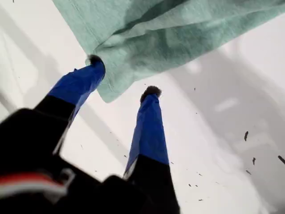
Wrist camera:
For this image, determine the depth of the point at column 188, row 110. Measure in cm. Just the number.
22.5
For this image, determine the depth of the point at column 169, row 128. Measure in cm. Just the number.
25.0
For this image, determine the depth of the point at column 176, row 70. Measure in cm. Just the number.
20.5
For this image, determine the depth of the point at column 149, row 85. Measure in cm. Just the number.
22.9
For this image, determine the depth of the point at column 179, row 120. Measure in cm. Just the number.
23.7
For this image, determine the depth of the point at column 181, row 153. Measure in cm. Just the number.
26.4
